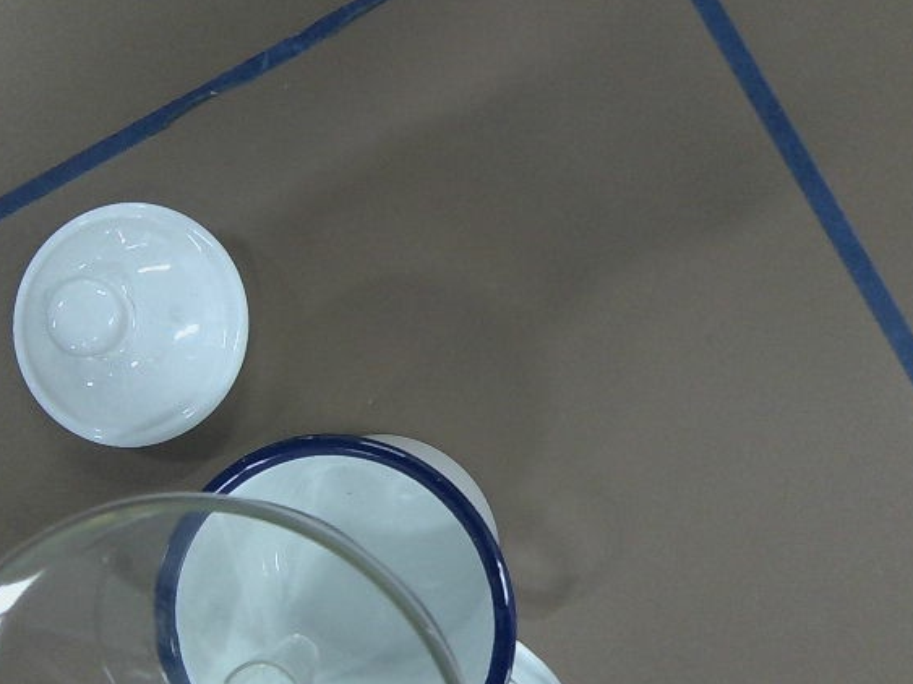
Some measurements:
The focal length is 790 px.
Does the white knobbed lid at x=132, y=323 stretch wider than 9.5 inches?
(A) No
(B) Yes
A
